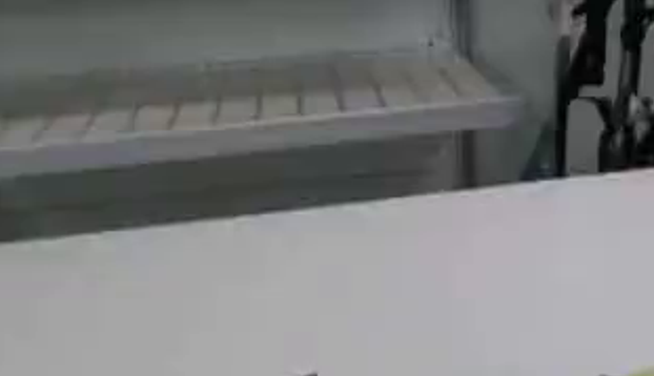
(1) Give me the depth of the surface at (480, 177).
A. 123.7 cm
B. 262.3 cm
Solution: A
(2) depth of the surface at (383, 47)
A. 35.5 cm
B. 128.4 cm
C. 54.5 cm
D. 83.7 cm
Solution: B
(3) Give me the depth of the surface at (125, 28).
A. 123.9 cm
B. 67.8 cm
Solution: A
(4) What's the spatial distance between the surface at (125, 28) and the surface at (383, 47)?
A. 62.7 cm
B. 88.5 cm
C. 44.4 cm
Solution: C
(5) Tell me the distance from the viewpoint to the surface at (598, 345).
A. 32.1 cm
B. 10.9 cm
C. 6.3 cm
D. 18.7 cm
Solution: A
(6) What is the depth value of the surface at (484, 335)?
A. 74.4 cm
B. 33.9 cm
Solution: B
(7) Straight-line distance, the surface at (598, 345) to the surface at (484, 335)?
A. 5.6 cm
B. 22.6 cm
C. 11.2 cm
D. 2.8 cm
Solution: A
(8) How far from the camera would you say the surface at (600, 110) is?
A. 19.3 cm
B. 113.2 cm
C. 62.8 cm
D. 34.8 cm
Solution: B
